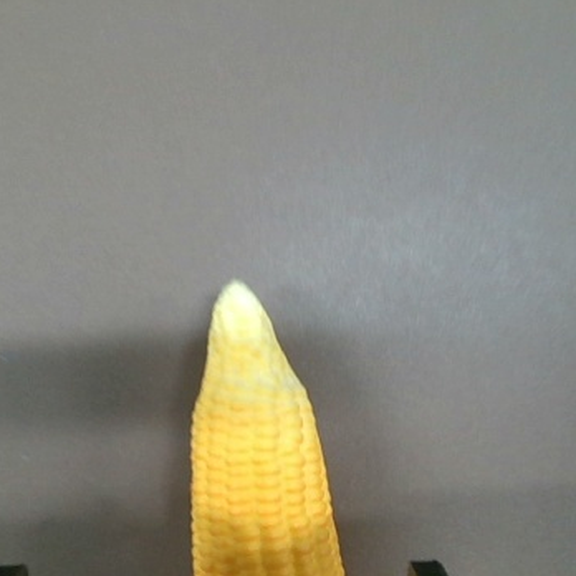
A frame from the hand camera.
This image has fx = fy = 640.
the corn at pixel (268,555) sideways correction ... 1.2 cm right
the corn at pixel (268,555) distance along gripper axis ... 1.2 cm
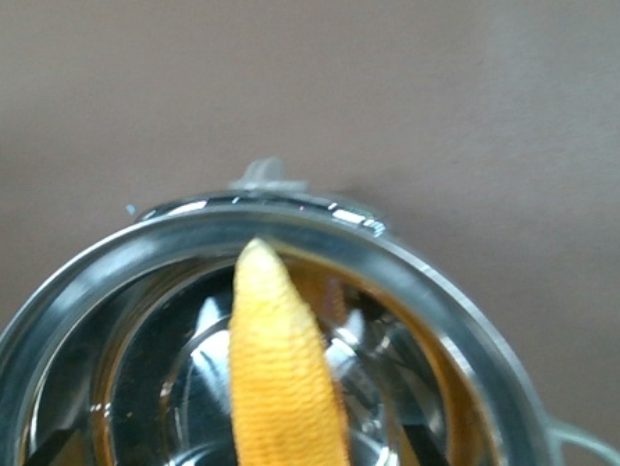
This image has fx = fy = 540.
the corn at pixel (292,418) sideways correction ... 1.6 cm right
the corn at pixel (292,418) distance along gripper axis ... 4.5 cm
